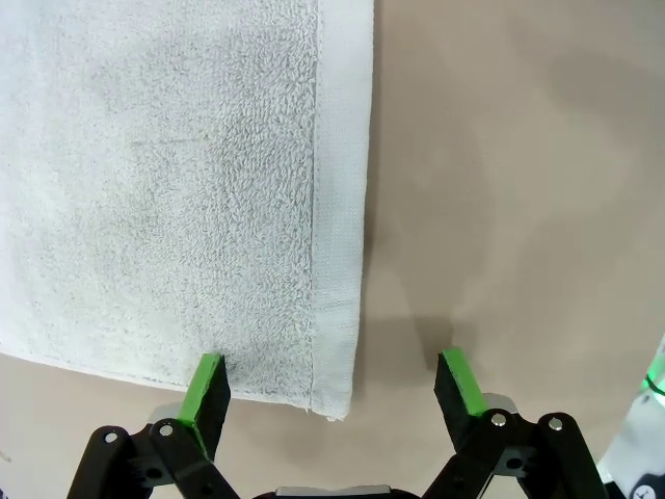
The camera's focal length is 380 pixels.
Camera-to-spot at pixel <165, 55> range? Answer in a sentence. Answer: The image puts the spot at pixel <165, 55> at a depth of 4.4 inches.
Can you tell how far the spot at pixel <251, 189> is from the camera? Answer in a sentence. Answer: The estimated depth of the spot at pixel <251, 189> from the camera is 5.0 inches.
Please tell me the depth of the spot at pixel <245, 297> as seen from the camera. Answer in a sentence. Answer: The camera is separated from the spot at pixel <245, 297> by 5.6 inches.
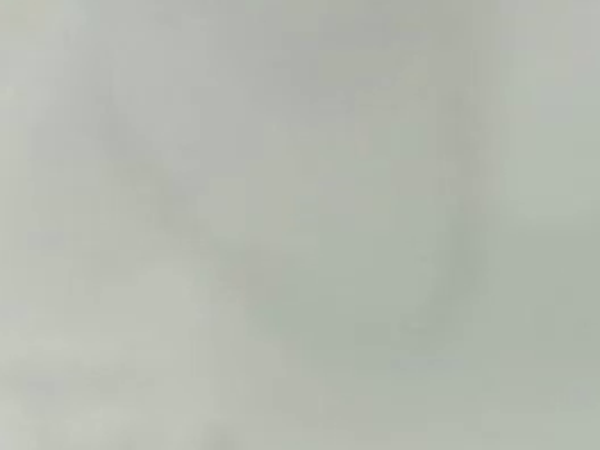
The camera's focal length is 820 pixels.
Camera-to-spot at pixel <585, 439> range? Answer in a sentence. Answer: The image puts the spot at pixel <585, 439> at a depth of 13.8 inches.
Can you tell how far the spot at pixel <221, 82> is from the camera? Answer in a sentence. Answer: The estimated depth of the spot at pixel <221, 82> from the camera is 17.0 inches.
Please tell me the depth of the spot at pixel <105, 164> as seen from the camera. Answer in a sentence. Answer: The camera is separated from the spot at pixel <105, 164> by 17.1 inches.
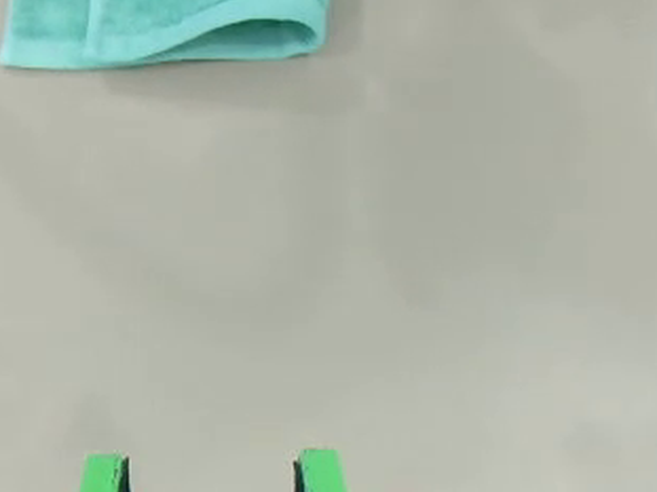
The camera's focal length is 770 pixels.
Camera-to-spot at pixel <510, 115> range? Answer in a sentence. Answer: The image puts the spot at pixel <510, 115> at a depth of 16.1 inches.
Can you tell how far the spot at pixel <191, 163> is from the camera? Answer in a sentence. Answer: The estimated depth of the spot at pixel <191, 163> from the camera is 15.7 inches.
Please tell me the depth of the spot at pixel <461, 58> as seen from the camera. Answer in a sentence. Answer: The camera is separated from the spot at pixel <461, 58> by 16.4 inches.
